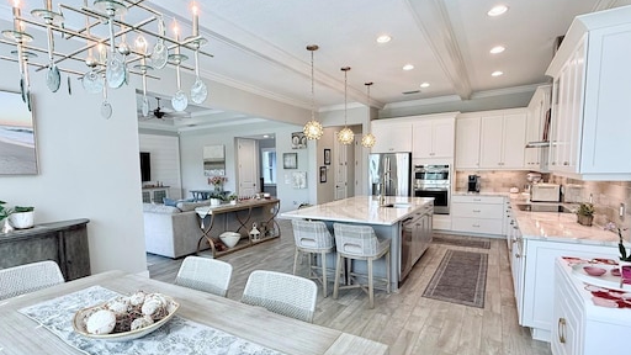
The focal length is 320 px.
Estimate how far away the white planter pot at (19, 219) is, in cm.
285.5
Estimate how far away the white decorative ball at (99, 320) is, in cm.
127.7
